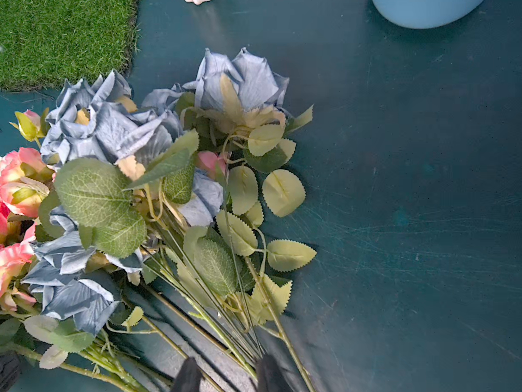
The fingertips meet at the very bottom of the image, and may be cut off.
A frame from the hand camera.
Query: need to line up on the vase at pixel <416, 0>, how much each way
Use cm.
Result: right 15.8 centimeters, up 13.1 centimeters
Query: What distance separates the vase at pixel <416, 0> from the camera (cm)?
Result: 23.5 centimeters
